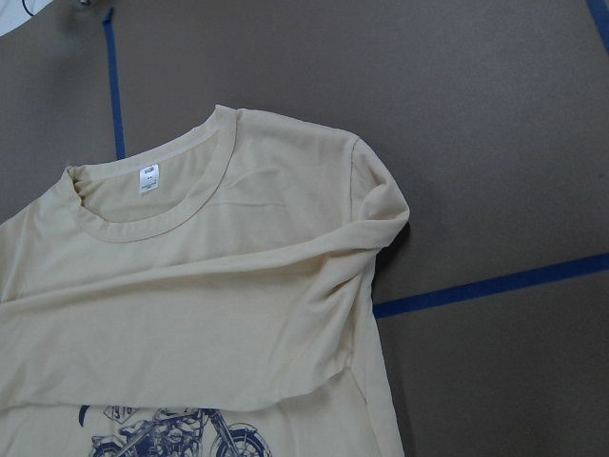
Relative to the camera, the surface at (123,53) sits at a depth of 0.44 m.
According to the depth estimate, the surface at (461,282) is 0.29 m from the camera.
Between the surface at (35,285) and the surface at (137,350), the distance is 0.14 m.
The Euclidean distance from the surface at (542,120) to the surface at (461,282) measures 0.12 m.
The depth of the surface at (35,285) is 0.42 m.
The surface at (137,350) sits 0.37 m from the camera.
